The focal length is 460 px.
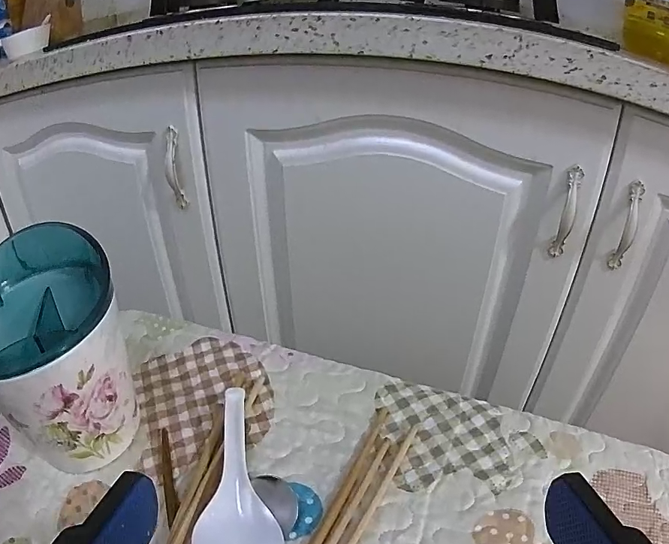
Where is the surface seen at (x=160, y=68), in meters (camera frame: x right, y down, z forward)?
(-0.197, -0.241, 0.471)

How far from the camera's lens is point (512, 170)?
44.1 cm

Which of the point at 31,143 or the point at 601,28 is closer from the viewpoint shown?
the point at 31,143

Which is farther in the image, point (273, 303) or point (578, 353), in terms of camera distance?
point (273, 303)

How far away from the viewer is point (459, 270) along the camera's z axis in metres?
0.52

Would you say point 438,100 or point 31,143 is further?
point 31,143

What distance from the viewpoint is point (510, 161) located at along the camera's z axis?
436 millimetres

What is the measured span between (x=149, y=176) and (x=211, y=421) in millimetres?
368

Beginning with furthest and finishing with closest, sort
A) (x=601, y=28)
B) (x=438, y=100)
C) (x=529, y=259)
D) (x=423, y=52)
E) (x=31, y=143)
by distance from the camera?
(x=601, y=28) → (x=31, y=143) → (x=529, y=259) → (x=438, y=100) → (x=423, y=52)

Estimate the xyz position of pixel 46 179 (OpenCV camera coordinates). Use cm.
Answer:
(-44.1, -16.1, 61.0)

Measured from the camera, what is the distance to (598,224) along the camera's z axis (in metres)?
0.44

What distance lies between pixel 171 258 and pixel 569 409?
614 millimetres

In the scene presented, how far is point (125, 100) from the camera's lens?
504 millimetres

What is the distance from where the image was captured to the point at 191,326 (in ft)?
1.35

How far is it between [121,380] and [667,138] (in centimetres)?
52.3

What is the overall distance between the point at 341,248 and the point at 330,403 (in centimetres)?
24.9

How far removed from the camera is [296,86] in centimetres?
45.4

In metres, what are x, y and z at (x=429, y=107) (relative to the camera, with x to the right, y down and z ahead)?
(0.091, -0.163, 0.430)

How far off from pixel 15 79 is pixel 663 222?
823 mm

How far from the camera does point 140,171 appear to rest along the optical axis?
1.837 ft

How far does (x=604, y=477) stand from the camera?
26.5 cm

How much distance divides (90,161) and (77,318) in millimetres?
369

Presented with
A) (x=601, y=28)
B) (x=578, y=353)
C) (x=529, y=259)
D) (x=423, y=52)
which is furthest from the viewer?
(x=601, y=28)
